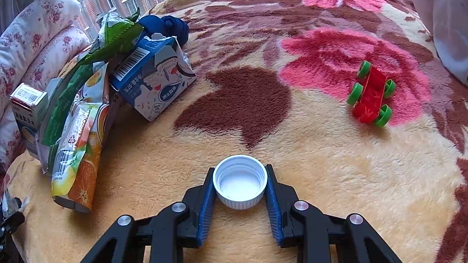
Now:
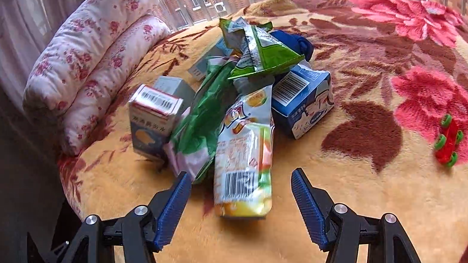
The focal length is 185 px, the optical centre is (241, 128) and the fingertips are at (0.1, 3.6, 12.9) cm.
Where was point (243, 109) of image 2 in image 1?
[83, 91]
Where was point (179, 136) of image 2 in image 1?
[42, 127]
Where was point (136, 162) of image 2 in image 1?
[36, 167]
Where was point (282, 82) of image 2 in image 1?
[127, 59]
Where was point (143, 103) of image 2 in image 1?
[17, 98]
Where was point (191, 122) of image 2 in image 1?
[52, 114]
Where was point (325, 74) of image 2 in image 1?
[168, 40]
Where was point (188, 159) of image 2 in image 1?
[44, 149]
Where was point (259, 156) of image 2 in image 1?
[79, 133]
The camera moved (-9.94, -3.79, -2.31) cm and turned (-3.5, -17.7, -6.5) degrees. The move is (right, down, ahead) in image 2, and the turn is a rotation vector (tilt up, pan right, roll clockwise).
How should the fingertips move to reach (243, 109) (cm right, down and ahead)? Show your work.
Match in image 1: (83, 91)
Lens distortion: too large to triangulate
Estimated depth ≈ 17.8 cm
Right of the camera = (x - centre x) × depth / focal length = (243 - 241) × 17.8 / 185 = 0.2 cm
Down from the camera = (y - centre y) × depth / focal length = (109 - 128) × 17.8 / 185 = -1.8 cm
From the fingertips = (right, down, depth) - fingertips = (0.2, -1.8, 17.8) - (0.1, 3.6, 12.9) = (0.1, -5.4, 4.9) cm
Between the fingers? no
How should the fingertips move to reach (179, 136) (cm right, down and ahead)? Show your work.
Match in image 1: (42, 127)
Lens distortion: too large to triangulate
Estimated depth ≈ 18.3 cm
Right of the camera ≈ -6.3 cm
Down from the camera ≈ 0.8 cm
From the fingertips = (right, down, depth) - fingertips = (-6.3, 0.8, 18.3) - (0.1, 3.6, 12.9) = (-6.4, -2.8, 5.4) cm
Between the fingers? no
